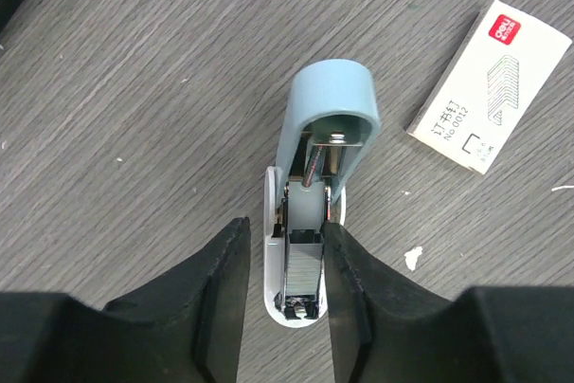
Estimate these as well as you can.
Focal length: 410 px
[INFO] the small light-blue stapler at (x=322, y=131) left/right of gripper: Right.
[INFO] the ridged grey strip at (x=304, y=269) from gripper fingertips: 1.7 cm.
